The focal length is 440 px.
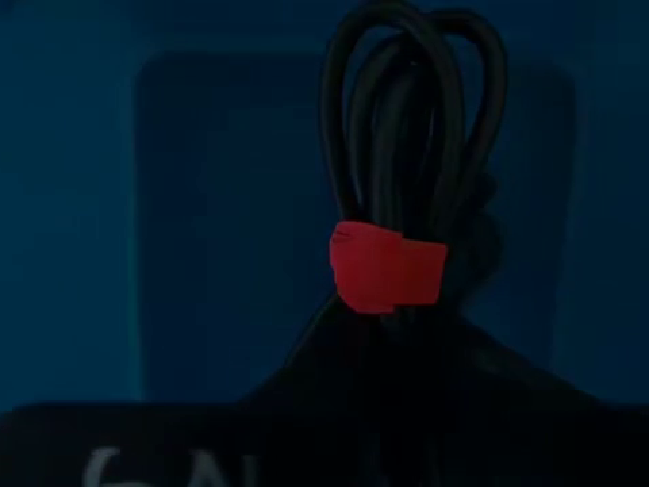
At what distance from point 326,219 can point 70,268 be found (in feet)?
0.321

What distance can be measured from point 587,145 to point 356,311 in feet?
0.327

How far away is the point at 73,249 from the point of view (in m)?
0.169

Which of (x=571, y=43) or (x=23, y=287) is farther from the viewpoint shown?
(x=23, y=287)

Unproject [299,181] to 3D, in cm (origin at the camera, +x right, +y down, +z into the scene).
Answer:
(-0.8, -2.1, 15.3)

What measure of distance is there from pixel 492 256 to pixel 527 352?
37 mm

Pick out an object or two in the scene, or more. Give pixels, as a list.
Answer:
- red tie (387, 265)
- black USB-C cable (391, 149)

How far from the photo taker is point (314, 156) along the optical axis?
15.1 cm

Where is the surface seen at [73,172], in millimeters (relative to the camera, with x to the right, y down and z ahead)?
(-89, -25, 163)

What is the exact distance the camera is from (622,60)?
0.131 metres

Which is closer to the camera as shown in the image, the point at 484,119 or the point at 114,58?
the point at 484,119

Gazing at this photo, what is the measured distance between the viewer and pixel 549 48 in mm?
136

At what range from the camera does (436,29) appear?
97 mm

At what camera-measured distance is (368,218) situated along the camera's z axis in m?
0.098

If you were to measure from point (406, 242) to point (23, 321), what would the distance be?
0.531ft

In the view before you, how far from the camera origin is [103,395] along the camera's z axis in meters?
0.172

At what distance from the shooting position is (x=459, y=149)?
10.0 cm

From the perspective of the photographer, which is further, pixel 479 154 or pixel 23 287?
pixel 23 287
